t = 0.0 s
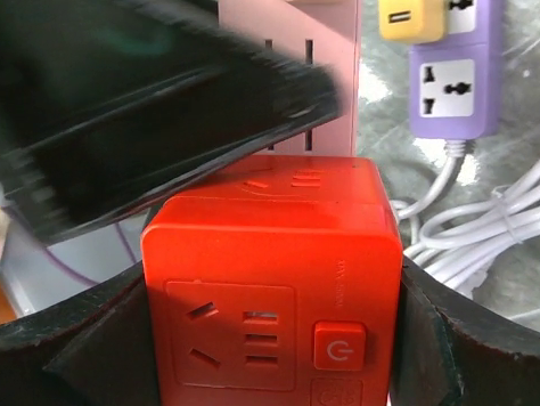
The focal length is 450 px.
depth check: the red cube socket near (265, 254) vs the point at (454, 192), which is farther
the point at (454, 192)

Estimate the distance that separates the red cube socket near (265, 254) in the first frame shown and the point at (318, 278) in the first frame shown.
about 1.3 cm

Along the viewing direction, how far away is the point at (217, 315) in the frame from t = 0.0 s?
about 10.5 cm

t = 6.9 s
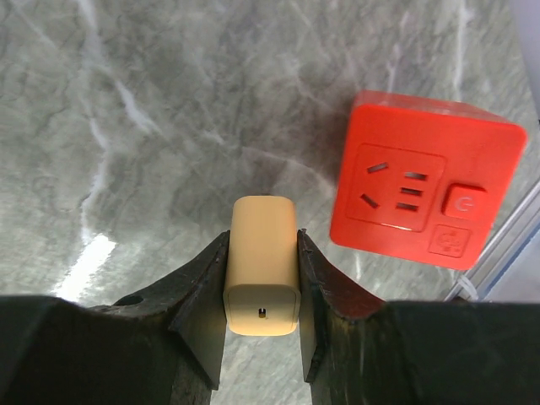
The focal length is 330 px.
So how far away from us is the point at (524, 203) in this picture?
about 32.6 cm

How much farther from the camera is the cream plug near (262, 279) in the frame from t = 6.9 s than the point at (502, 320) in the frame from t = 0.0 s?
3.1 cm

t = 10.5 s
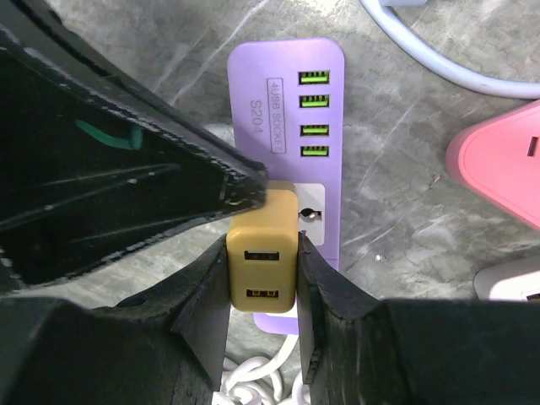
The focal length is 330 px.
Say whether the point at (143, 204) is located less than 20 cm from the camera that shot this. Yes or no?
yes

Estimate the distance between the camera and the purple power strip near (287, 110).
about 14.2 cm

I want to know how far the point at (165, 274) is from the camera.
about 23.4 cm

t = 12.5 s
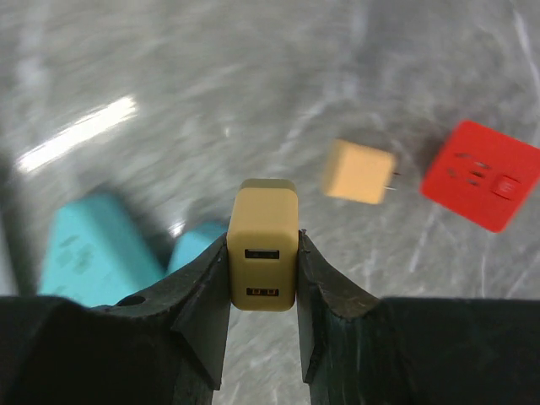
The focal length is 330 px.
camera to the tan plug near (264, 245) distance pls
about 12.4 cm

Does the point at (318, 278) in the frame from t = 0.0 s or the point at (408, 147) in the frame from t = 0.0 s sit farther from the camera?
the point at (408, 147) in the frame from t = 0.0 s

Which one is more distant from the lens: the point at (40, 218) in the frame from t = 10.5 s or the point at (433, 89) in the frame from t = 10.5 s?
the point at (433, 89) in the frame from t = 10.5 s

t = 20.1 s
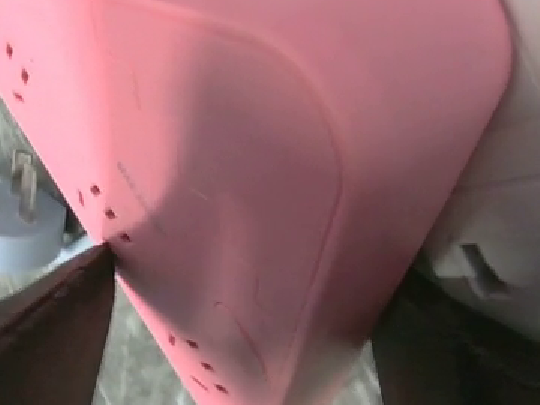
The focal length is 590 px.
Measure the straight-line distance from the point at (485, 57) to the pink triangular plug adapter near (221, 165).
about 3.8 cm

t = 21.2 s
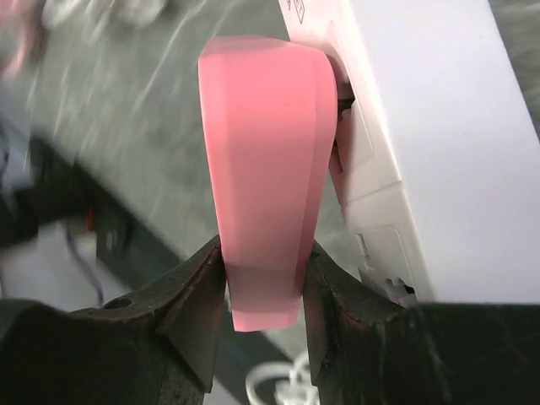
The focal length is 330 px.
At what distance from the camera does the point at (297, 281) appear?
about 12.3 cm

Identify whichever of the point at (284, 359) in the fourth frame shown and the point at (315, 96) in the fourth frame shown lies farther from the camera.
the point at (284, 359) in the fourth frame shown

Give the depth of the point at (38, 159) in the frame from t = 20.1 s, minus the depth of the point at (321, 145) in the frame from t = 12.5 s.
-5.1 cm

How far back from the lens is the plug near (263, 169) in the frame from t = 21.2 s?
about 8.2 cm

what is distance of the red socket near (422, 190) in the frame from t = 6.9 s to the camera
about 12.4 cm

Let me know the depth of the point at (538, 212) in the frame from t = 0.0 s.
about 24.3 cm

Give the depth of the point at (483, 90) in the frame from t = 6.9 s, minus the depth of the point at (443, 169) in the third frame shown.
5.0 cm

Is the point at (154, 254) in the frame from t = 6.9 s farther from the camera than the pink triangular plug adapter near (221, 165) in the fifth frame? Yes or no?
yes

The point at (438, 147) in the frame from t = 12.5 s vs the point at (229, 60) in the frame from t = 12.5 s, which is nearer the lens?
the point at (229, 60) in the frame from t = 12.5 s

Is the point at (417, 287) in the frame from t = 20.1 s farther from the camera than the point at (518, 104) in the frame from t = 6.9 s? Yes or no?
no

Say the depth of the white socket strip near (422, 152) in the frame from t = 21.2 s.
about 6.7 cm

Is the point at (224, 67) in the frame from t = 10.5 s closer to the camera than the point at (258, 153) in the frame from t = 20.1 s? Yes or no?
no

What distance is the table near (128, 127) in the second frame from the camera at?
about 12.6 cm

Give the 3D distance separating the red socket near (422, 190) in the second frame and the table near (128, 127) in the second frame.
about 11.4 cm

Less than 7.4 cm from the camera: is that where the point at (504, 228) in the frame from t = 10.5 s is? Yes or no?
no

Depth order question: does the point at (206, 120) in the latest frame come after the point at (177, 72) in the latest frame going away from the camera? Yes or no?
no

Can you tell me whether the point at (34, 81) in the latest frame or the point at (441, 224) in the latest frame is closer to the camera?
the point at (441, 224) in the latest frame

